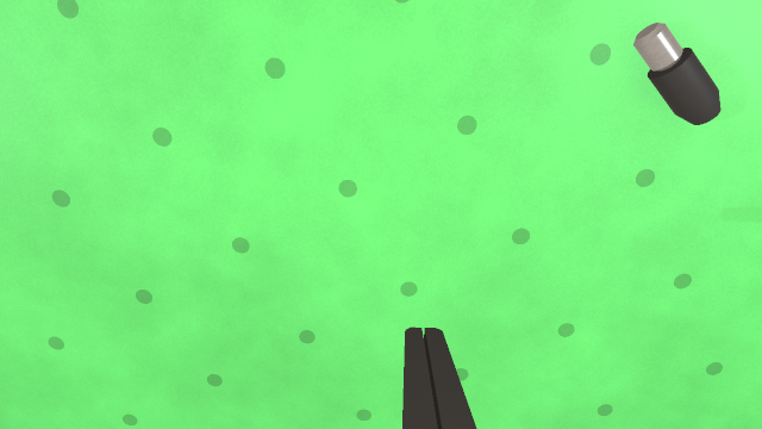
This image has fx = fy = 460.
The surface at 342,165 lies to the gripper's left.
Relative to the gripper's fingertips, the plug near 678,75 is positioned 9 centimetres to the right, 5 centimetres up and 7 centimetres forward.
Looking at the surface at 119,222 and the surface at 10,327, the one closer to the robot's fingers is the surface at 119,222.
Ignoring sideways offset, the surface at 342,165 is ahead of the fingertips along the gripper's axis by 8 centimetres.
For the arm to point straight at the surface at 342,165, its up/down shift in the gripper's own frame is 2 centimetres up.
